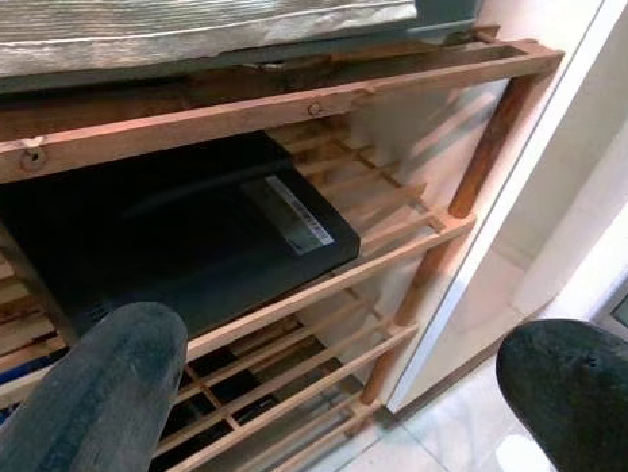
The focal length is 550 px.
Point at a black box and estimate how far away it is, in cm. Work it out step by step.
Position in the image: (174, 230)
Endpoints: (36, 275), (336, 210)
Size in the image = √((336 - 36)² + (275 - 210)²) = 307 px
Actual size ≈ 25.5 cm
Distance = focal length × actual size / size in the image = 550 × 25.5 / 307 = 45.7 cm
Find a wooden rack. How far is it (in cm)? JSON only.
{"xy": [281, 104], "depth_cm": 30.2}
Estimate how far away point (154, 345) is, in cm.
8.6
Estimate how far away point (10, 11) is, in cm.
20.2
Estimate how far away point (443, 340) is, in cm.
78.6
